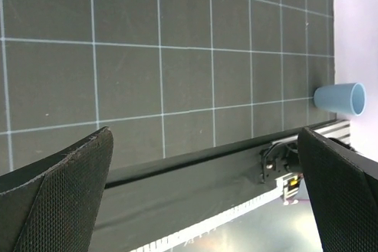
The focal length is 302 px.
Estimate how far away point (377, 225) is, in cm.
8.0
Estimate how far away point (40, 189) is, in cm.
8.4
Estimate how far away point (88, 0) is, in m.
0.405
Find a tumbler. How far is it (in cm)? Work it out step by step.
Location: (340, 99)
Edges: (339, 83), (339, 113)
Apparent size = 113 − 83 = 30 px
True size ≈ 7.3 cm
Depth = focal length × true size ÷ apparent size = 302 × 7.3 ÷ 30 = 73.5 cm
